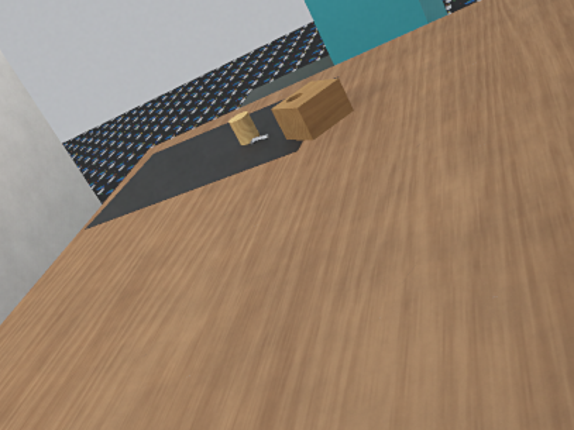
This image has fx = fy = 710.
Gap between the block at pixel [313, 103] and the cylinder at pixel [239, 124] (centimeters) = 9.6 cm
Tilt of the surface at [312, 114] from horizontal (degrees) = 90°
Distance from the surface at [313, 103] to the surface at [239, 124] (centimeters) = 18.0 cm
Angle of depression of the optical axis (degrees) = 21°
